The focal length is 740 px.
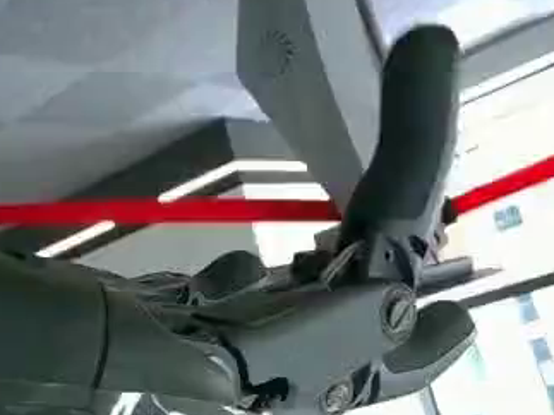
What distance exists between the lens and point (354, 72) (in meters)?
1.414

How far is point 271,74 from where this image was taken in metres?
1.393

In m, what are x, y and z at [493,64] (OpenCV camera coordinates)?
(1.020, -0.675, 3.381)

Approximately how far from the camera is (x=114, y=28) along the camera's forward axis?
2230mm

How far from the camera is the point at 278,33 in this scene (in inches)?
54.45

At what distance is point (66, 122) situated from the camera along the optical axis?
2.865 m

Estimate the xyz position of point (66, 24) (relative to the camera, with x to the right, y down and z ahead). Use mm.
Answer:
(-596, -523, 2126)

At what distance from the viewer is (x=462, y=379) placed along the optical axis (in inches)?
143.02

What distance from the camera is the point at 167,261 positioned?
3.521 m

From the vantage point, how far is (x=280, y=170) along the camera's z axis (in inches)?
136.32

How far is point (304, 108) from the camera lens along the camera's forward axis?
1.345 metres

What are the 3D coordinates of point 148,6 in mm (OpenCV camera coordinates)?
(-369, -585, 2138)
